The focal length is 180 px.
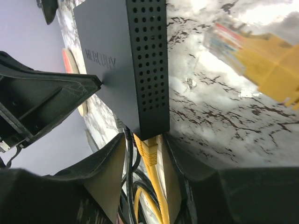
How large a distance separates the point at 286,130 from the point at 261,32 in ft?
0.121

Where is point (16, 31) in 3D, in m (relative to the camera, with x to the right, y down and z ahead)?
(-0.404, -0.247, 0.545)

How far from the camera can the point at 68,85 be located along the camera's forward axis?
7.01 inches

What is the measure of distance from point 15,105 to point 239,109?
195 millimetres

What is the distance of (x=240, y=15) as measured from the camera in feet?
0.231

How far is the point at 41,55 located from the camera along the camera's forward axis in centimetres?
59.1

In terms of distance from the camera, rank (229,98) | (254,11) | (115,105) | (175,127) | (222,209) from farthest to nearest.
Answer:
(115,105), (175,127), (229,98), (254,11), (222,209)

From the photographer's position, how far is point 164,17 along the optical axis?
107 millimetres

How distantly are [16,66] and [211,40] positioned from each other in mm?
197

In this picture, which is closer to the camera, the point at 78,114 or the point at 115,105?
the point at 115,105

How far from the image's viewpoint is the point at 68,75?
18.0 centimetres

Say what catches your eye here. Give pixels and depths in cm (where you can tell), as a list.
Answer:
- yellow plug [151,151]: 15.1 cm
- black cable [129,152]

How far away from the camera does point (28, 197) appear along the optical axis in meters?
0.037

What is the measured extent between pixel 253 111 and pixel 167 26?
0.070 m

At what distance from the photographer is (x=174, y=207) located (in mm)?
78

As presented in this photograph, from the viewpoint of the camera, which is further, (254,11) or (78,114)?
(78,114)

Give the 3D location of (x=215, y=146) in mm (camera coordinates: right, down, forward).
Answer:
(36, 19, 104)

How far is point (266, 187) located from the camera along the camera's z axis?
0.103ft
